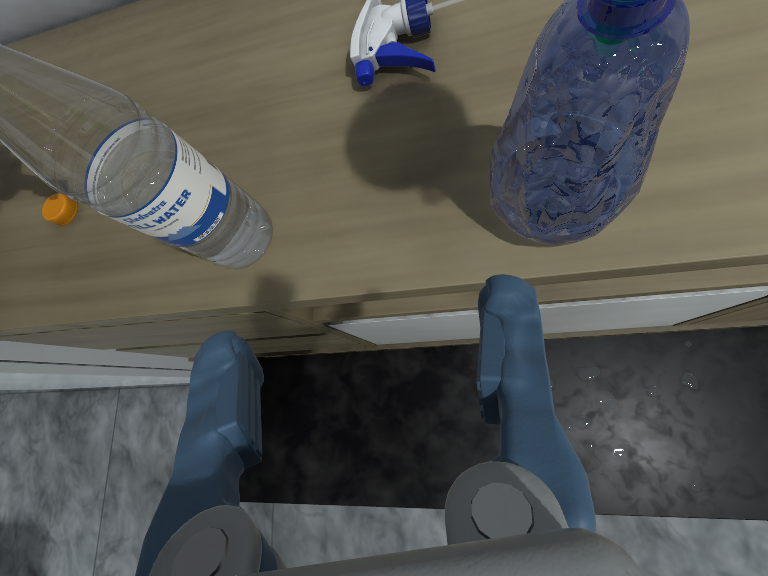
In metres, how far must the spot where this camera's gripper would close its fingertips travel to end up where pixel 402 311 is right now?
0.269

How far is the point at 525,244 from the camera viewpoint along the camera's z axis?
0.264 m

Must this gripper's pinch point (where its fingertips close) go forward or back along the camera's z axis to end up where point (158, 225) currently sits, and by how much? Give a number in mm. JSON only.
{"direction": "forward", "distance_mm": 106}

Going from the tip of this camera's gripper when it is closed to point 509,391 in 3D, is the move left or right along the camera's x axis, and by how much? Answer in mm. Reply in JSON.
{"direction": "right", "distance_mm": 33}

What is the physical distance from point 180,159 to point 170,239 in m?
0.057

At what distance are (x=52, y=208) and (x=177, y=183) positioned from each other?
0.878ft

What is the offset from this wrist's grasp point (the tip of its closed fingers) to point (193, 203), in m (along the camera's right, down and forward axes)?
(-0.112, -0.066, 0.109)

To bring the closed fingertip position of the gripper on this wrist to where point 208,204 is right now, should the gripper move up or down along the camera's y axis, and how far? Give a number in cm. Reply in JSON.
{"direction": "up", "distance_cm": 6.8}

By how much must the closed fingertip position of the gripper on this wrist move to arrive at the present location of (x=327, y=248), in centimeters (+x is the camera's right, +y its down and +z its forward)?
(-4.0, -4.6, 18.0)

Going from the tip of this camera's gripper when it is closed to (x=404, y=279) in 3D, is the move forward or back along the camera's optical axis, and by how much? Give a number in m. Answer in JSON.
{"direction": "forward", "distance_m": 0.158}

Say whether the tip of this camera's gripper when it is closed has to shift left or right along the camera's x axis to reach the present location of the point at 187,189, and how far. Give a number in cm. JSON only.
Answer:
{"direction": "left", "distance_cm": 11.2}

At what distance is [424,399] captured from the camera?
0.641m

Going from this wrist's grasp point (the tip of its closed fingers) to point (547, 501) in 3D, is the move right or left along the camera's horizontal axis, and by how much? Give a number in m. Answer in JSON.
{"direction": "right", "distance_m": 0.031}

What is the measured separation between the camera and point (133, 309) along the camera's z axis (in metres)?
0.336

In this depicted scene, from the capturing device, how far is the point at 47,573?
1175 mm

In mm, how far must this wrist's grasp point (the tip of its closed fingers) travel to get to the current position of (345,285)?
171

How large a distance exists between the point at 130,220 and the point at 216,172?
0.062m

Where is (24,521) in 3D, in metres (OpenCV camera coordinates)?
(-1.199, 0.779, 1.242)

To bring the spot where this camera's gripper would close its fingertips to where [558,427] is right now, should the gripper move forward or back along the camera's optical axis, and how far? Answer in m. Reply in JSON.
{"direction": "back", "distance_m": 0.053}

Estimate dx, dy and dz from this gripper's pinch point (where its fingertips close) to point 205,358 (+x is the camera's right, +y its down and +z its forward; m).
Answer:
(-0.046, 0.007, -0.013)
